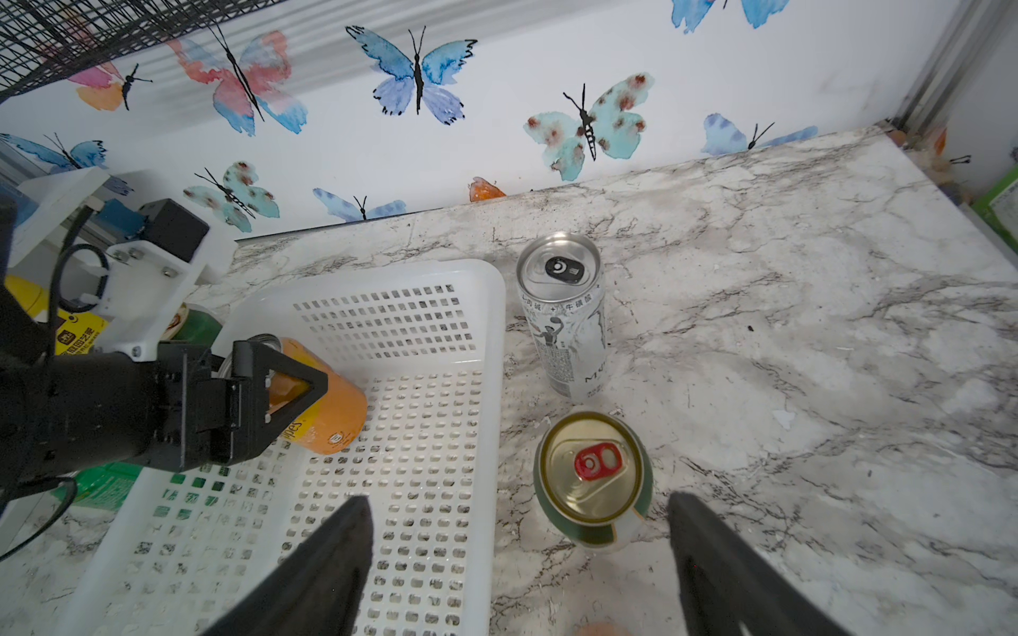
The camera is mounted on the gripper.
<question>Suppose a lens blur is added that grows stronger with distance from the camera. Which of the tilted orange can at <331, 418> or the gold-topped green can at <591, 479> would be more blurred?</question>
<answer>the tilted orange can</answer>
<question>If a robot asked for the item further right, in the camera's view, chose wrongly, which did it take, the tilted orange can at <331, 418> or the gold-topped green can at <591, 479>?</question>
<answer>the tilted orange can</answer>
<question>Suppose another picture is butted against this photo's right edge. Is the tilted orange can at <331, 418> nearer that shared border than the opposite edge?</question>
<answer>no</answer>
